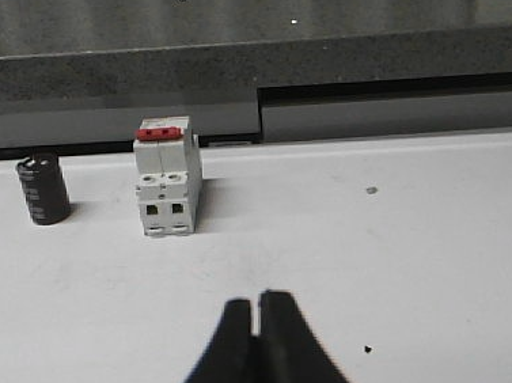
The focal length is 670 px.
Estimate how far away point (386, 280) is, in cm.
41.5
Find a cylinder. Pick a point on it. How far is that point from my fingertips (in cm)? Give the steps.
Where the fingertips would meet: pixel (270, 348), depth ≈ 11.7 cm
Cylinder: pixel (38, 173), depth ≈ 48.6 cm
Ahead = object depth − fingertip depth = 48.6 − 11.7 = 36.9 cm
Right of the fingertips ≈ -15.9 cm
Down from the fingertips ≈ -2.6 cm
Total distance = √(ahead² + right² + down²) = √(36.9² + (-15.9)² + (-2.6)²) = 40.3 cm
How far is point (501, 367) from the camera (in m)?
0.346
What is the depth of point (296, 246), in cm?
45.6
